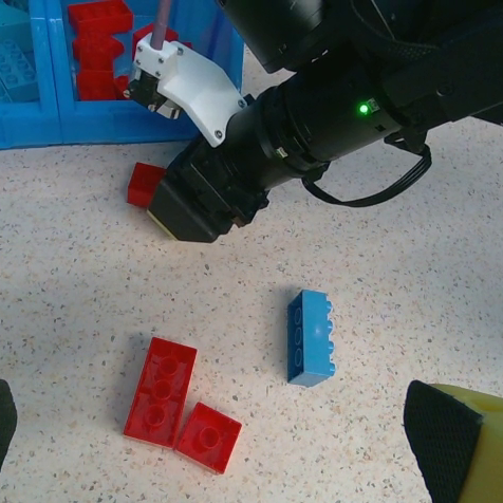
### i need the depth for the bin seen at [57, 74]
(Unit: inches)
11.9

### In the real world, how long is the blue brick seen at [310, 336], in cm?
6.8

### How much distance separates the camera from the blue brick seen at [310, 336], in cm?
28.9

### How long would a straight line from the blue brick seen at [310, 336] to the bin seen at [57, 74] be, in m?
0.264

